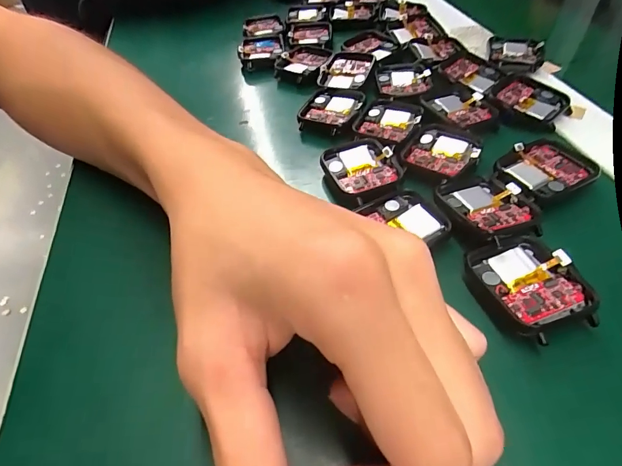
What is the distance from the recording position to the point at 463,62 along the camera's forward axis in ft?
0.914

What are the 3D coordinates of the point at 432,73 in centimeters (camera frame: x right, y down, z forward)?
(8.5, -11.1, 27.3)

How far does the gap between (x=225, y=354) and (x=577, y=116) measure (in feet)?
0.846

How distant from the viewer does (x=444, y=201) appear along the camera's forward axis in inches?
7.53

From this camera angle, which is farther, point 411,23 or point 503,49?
point 411,23

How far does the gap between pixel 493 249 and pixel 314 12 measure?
0.306 meters

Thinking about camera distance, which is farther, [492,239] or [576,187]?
[576,187]

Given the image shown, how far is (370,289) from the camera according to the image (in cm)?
9.3

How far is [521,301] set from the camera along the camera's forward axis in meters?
0.157

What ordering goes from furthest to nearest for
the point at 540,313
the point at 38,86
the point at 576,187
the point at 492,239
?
the point at 38,86
the point at 576,187
the point at 492,239
the point at 540,313

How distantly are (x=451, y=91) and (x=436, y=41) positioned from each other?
7.5cm

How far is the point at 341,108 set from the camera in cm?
26.3

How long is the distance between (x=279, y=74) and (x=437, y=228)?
0.624 feet

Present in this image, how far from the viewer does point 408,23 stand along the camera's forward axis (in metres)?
0.331

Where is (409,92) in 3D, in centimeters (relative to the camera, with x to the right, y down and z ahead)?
(6.7, -9.5, 26.6)

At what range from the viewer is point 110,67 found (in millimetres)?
234

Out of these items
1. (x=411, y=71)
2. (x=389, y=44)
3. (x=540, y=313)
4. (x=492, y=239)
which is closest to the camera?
(x=540, y=313)

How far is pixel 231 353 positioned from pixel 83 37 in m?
0.258

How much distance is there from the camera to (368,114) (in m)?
0.251

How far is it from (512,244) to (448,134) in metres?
0.084

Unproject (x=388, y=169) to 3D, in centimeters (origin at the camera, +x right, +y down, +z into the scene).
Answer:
(4.3, -3.5, 21.8)

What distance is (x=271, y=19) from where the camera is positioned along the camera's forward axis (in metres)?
0.372

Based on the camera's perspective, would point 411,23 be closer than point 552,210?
No
